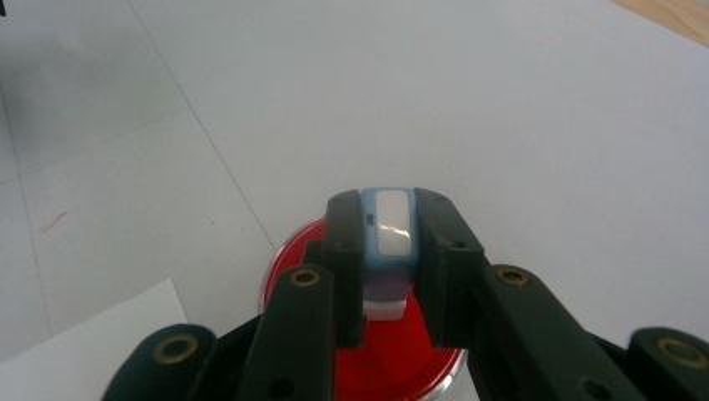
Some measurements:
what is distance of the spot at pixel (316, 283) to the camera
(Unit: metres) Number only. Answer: 0.068
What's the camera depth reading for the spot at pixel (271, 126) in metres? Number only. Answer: 0.204
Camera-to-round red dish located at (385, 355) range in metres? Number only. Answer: 0.126
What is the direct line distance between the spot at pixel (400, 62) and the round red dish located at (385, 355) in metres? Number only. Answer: 0.178
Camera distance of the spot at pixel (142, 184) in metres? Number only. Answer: 0.183
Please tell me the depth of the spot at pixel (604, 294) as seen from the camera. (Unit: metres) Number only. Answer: 0.148
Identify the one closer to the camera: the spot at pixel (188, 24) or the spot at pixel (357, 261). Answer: spot at pixel (357, 261)
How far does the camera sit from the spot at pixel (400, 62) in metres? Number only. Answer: 0.232
